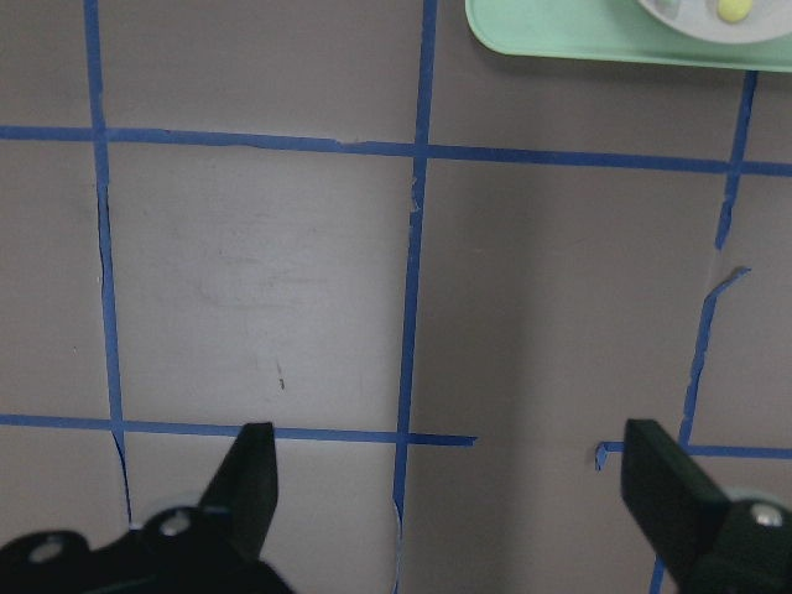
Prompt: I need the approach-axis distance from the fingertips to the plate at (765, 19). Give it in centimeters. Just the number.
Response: 29.4

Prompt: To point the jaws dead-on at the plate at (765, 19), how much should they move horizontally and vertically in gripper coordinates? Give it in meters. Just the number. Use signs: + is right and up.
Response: [0.235, 0.178]

